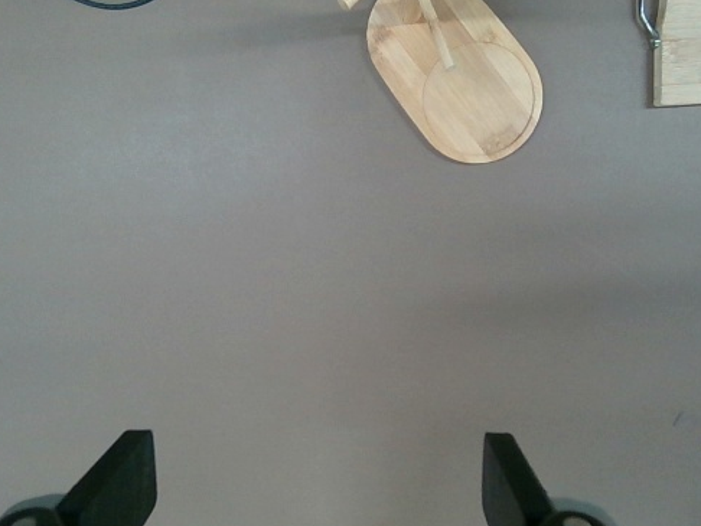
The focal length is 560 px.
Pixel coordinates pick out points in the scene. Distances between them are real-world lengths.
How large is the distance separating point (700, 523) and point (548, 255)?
1.249 feet

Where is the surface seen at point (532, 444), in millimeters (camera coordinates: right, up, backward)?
(216, -215, -662)

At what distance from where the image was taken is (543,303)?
63.5 centimetres

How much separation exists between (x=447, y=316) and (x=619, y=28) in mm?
362

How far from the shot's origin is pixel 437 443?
666mm

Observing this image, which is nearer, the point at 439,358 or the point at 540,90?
the point at 540,90

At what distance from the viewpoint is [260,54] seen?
0.605 metres

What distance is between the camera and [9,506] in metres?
0.701

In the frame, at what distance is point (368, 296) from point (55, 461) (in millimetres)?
439

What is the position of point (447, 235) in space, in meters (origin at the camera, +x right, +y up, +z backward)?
(0.109, 0.031, -0.628)

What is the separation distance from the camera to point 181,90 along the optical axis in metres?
0.614

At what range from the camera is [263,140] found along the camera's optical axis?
620 millimetres

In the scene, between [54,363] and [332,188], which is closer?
[332,188]

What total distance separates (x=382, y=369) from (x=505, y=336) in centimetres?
14.6

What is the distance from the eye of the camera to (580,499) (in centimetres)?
67.0

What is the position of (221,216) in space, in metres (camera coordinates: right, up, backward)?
(-0.146, 0.053, -0.634)

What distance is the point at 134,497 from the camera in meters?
0.139

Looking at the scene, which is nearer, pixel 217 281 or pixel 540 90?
pixel 540 90

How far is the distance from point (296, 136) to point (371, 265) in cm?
16.7

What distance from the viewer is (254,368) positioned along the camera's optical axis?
0.660 m

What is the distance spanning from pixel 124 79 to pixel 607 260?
57.6cm
